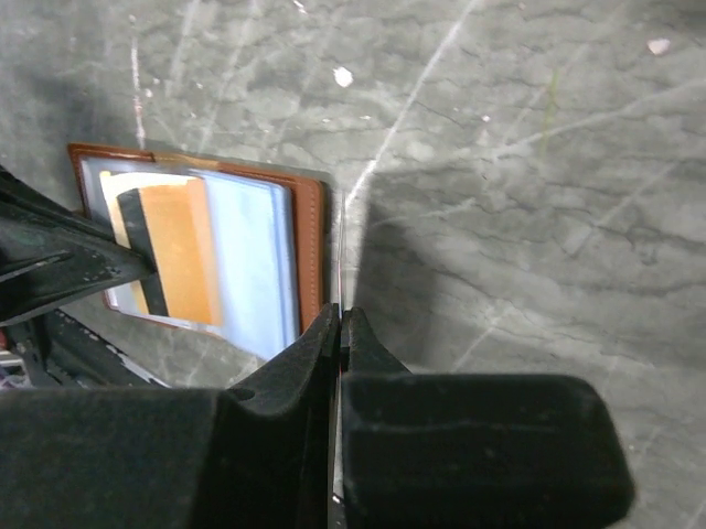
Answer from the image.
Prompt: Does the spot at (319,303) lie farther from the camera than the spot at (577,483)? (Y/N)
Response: Y

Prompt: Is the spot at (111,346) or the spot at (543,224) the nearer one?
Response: spot at (543,224)

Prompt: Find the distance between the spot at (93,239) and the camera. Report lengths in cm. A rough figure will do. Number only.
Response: 22

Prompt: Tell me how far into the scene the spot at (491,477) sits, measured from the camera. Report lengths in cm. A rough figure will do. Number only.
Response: 3

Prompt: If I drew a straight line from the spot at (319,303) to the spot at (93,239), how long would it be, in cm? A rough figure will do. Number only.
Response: 12

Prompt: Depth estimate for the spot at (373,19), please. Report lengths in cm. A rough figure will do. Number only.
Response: 15

